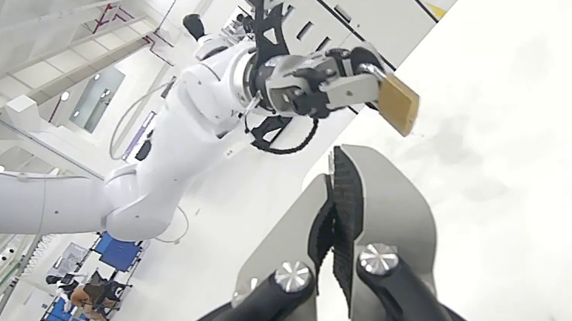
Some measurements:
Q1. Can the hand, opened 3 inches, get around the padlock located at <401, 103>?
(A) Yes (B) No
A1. A

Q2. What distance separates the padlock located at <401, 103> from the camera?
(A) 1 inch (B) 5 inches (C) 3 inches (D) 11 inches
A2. D

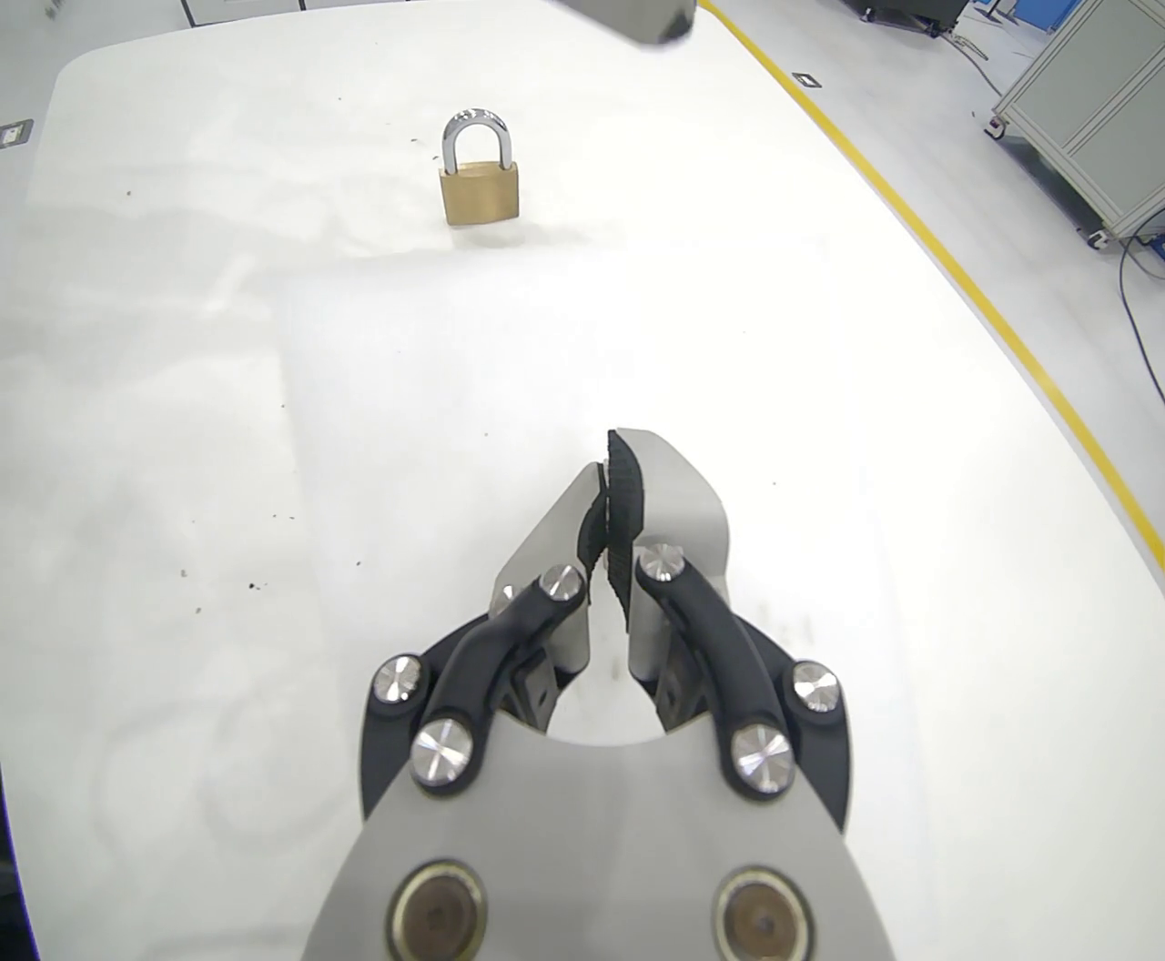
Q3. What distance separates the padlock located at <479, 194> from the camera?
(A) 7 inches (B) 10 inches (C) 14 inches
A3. B

